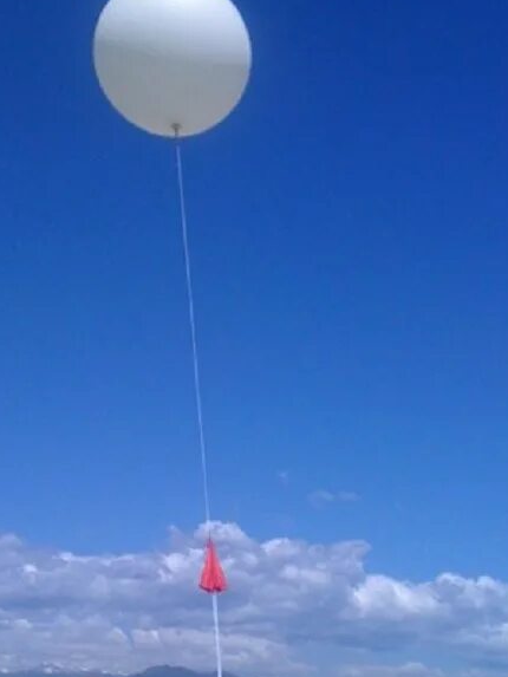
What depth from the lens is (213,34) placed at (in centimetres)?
1091

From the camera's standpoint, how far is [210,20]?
35.8ft

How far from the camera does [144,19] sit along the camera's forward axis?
1077 centimetres

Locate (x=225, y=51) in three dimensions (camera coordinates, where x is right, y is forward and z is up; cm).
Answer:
(-25, 1102, 250)

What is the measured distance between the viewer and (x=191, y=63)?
10.9 meters

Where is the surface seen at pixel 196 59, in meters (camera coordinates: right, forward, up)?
(-0.49, 10.88, 2.40)

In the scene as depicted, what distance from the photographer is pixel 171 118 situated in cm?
1138

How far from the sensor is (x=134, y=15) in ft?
35.6

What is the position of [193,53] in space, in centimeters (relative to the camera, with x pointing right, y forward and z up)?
(-52, 1084, 244)

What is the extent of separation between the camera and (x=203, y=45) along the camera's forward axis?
1087 cm

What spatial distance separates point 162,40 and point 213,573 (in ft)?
14.7

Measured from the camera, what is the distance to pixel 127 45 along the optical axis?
35.7 feet

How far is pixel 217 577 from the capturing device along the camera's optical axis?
1034cm
